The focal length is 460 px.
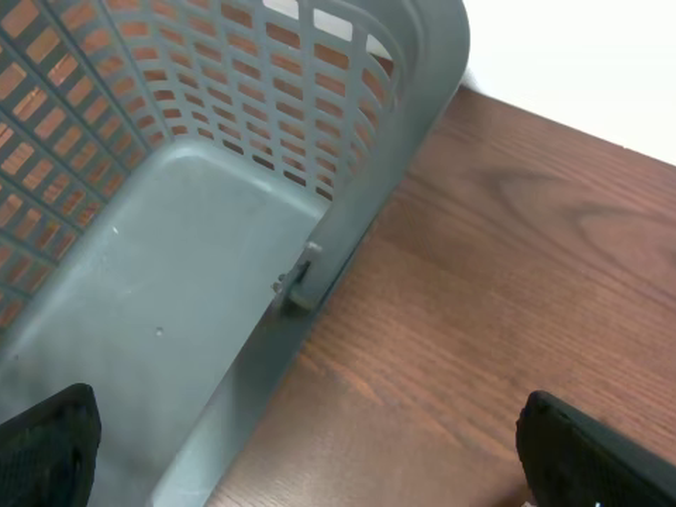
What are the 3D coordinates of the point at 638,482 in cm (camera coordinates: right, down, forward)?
(4.1, 3.2, 6.4)

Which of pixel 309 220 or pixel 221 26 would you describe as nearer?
pixel 221 26

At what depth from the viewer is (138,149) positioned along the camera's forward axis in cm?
43.7

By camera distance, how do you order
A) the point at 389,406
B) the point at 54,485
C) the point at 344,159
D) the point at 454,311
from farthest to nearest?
the point at 454,311
the point at 389,406
the point at 344,159
the point at 54,485

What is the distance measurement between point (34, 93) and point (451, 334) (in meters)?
0.393

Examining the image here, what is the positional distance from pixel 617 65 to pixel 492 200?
16.1 centimetres

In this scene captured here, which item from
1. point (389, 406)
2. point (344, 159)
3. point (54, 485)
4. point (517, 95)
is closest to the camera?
point (54, 485)

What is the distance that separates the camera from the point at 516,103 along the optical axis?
0.519 m

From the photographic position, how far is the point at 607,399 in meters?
0.411

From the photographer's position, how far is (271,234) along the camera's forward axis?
0.444m

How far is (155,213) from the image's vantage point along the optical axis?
0.448 m

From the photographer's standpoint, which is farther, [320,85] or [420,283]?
[420,283]

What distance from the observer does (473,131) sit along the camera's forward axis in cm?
50.8

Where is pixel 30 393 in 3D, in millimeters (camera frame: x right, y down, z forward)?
(-278, 127, 396)

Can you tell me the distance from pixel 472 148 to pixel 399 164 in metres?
0.355

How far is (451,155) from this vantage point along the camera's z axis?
49.7 centimetres

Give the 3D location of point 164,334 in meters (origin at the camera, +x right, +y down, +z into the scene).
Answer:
(-0.161, 0.075, 0.415)

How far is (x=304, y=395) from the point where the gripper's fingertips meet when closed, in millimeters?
331

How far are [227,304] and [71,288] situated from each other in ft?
0.502

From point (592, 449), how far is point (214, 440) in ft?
0.371

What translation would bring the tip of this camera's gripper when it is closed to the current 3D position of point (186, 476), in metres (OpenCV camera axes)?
(-0.043, 0.037, 0.048)

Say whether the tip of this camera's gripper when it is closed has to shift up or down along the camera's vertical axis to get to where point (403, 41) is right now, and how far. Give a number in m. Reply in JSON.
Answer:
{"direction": "up", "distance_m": 0.134}

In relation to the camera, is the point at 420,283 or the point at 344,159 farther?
the point at 420,283

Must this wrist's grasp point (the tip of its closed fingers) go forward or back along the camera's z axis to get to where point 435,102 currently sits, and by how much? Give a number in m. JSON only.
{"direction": "forward", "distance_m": 0.090}

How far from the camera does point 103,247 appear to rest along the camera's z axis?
0.437 m

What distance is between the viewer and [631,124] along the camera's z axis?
474 millimetres

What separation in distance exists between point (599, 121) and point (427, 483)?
0.400 meters
